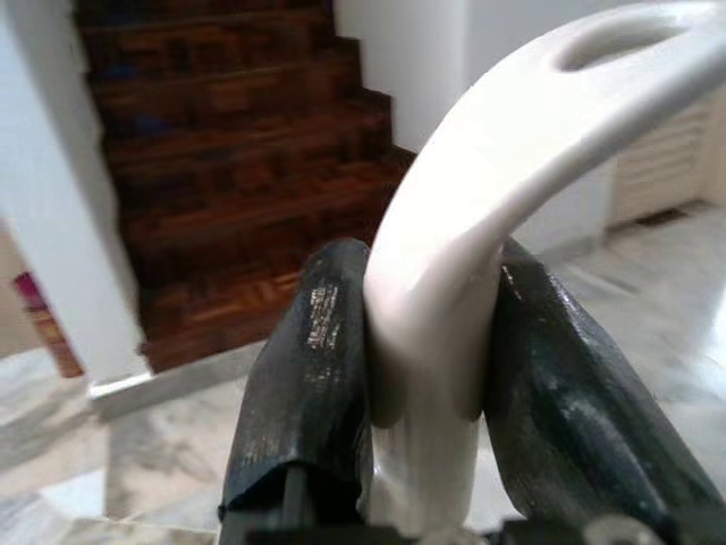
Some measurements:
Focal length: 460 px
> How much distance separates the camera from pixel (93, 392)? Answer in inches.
Pixel (93, 392) sits about 42.7 inches away.
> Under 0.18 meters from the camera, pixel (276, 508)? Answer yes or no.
yes
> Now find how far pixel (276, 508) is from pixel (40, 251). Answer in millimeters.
approx 1036 millimeters
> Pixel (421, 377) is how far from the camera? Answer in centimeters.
Close to 6.6 centimeters.
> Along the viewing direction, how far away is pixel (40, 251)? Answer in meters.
That's 0.912 meters.
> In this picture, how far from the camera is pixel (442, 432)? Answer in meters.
Close to 0.075 meters.
